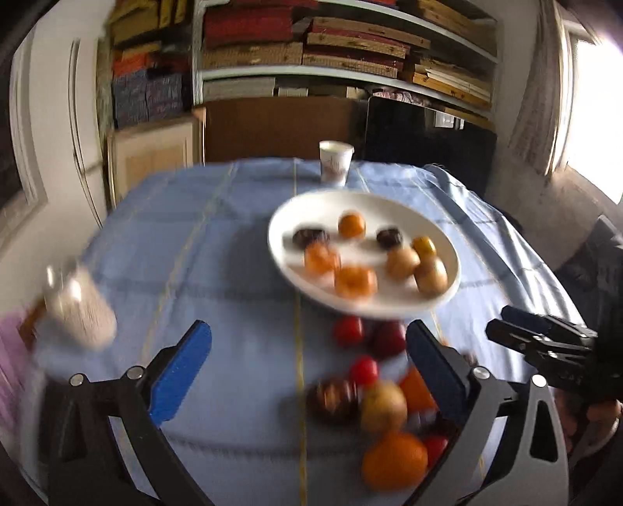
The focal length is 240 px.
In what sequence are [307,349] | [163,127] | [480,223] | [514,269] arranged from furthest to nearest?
[163,127] → [480,223] → [514,269] → [307,349]

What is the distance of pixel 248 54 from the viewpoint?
85.9 centimetres

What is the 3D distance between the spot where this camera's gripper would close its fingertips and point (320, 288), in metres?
0.13

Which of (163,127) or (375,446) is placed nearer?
(375,446)

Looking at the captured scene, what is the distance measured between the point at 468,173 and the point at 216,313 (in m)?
1.64

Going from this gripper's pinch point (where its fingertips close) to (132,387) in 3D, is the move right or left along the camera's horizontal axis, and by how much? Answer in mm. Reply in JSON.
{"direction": "left", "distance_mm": 57}

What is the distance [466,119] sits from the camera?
1.10 m

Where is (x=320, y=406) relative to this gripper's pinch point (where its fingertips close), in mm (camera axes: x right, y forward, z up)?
(10, 27, -79)

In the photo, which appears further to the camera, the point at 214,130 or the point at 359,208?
the point at 214,130

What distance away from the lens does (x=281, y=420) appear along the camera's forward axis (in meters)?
0.16

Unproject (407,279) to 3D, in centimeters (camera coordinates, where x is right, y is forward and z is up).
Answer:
(11.8, 26.8, -2.7)

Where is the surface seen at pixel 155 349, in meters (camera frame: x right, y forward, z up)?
(-0.154, 0.194, -0.094)

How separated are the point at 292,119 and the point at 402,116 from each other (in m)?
0.59

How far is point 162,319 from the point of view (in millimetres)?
222

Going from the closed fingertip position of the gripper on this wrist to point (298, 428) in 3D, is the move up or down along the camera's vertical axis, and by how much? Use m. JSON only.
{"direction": "down", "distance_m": 0.103}

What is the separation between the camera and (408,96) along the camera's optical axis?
3.658 ft

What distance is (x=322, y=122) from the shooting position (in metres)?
1.14

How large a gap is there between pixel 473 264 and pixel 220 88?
136.1 centimetres

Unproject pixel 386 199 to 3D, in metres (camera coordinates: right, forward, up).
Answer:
(0.134, 0.387, 0.099)

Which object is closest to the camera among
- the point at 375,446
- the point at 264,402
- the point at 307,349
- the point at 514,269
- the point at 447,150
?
the point at 375,446

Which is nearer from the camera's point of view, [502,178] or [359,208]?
[359,208]

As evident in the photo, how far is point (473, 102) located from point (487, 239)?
4.514ft

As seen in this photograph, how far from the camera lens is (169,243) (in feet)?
1.04

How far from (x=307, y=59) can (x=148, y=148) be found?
97.2 centimetres

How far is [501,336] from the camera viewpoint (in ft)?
0.45

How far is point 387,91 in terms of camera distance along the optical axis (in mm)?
1107

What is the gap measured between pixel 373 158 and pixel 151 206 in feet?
3.73
